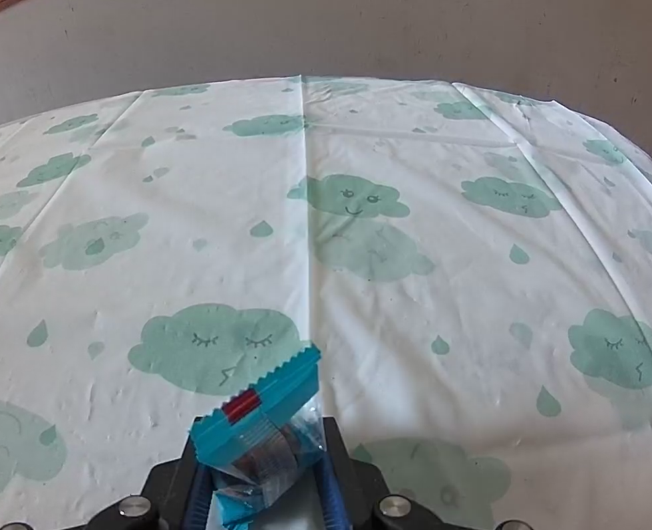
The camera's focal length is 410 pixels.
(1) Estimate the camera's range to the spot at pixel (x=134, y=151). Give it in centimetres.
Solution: 28.6 centimetres.
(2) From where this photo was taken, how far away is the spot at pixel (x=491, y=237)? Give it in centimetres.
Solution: 21.1 centimetres.
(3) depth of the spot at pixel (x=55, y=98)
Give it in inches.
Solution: 38.3 inches.
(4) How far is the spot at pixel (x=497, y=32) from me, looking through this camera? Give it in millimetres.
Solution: 907 millimetres.
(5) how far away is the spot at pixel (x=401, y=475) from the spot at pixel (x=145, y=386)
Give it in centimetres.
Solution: 9.7 centimetres.
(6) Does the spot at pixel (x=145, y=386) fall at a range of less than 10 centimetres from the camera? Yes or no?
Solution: No.
